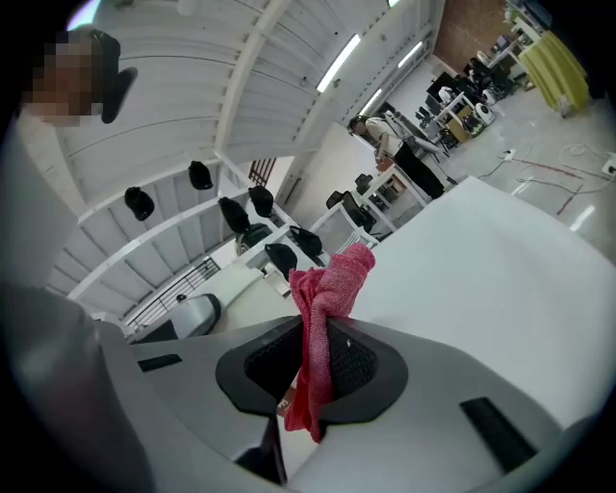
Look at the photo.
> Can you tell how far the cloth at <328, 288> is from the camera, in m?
0.104 m
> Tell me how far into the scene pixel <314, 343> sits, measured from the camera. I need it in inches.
3.7 in
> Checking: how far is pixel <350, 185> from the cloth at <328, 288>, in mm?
4736 mm
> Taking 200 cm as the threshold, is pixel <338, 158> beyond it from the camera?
Yep
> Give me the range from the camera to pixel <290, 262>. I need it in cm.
77.3 cm
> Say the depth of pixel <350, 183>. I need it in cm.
427.4 cm
